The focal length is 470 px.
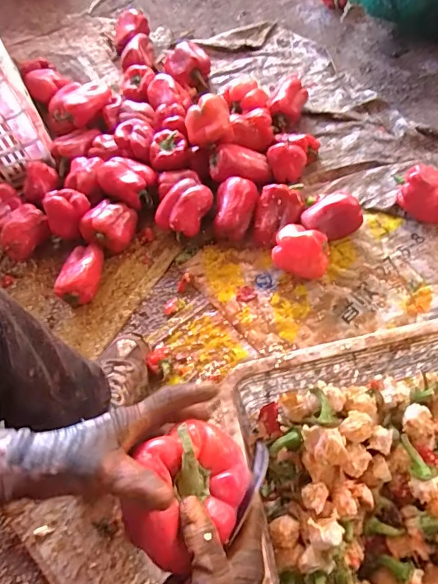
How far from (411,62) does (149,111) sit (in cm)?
69.4

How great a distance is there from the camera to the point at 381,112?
1.084 m

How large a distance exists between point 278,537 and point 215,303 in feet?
1.419

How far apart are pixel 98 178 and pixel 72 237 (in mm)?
147

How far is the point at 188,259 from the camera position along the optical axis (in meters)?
0.961

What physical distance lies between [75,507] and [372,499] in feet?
1.555

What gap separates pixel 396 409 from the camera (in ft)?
2.048

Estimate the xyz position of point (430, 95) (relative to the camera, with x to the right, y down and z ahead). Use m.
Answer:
(0.529, -0.490, 1.113)

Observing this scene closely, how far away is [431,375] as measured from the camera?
0.689m

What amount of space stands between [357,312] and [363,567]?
0.418 meters

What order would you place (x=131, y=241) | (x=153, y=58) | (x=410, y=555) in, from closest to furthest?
(x=410, y=555)
(x=131, y=241)
(x=153, y=58)

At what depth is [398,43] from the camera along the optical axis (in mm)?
1190

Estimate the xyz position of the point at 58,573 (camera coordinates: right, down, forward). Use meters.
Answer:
(-0.240, 0.425, 0.744)

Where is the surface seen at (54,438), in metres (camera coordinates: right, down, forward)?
(-0.123, 0.110, 0.367)

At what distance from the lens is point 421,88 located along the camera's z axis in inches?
44.26

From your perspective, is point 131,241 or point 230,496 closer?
point 230,496

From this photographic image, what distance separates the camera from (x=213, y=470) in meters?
0.395

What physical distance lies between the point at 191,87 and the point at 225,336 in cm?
70.6

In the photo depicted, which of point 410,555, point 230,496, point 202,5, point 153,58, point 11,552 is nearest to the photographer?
point 230,496

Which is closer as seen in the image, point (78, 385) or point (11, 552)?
point (78, 385)

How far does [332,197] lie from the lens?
35.93 inches

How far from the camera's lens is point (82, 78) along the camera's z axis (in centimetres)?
120.2

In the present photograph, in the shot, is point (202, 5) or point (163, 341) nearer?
point (163, 341)
